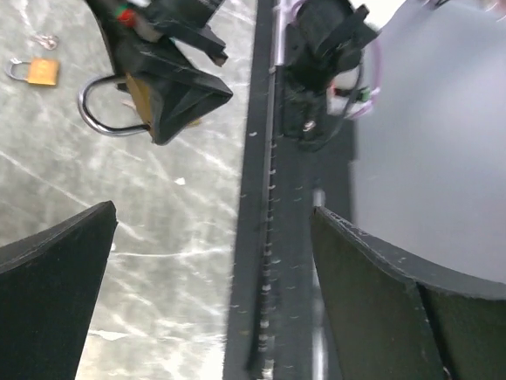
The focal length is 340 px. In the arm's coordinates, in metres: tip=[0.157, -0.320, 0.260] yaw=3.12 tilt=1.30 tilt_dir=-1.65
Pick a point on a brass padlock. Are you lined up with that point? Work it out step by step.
Brass padlock: pixel (44, 69)
Going straight down, the gripper lands at: (170, 277)
Gap right in the image ~ -0.175 m
Gap up in the image ~ 0.235 m
Image right, in the arm's axes = (cos(yaw), sin(yaw)) = (cos(3.12), sin(3.12)) = (-1.000, 0.022)
Image up, in the arm's axes = (-sin(yaw), cos(yaw)) = (-0.022, -1.000)
Move = gap right * image right + gap up * image up = -0.175 * (-1.000, 0.022) + 0.235 * (-0.022, -1.000) = (0.170, -0.239) m
Goal = tip + move = (0.157, -0.320) + (0.170, -0.239) = (0.327, -0.559) m
Distance to move = sqrt(0.170**2 + (-0.239)**2) = 0.293 m
Lined up (within 0.02 m)? 0.293 >= 0.02, so no
